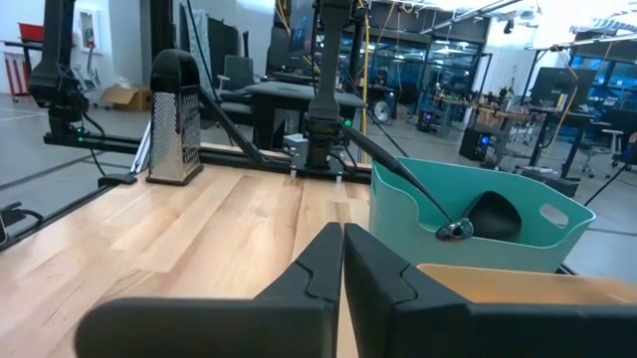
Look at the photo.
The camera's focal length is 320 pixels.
The spot at (162, 39) appears at a camera distance of 2.2 feet.
Seen from the camera, the spot at (537, 122) lies at a depth of 14.8 feet.
Measured point to point, the spot at (550, 25) and the spot at (121, 79) are 23.1 feet apart.
The straight-line distance between the spot at (162, 39) and the spot at (528, 112) is 17.4 feet.
When the spot at (528, 112) and the spot at (121, 79) are compared by distance to the camera, the closer is the spot at (528, 112).
The z-distance from the camera to the spot at (390, 31) is 19.5 feet.
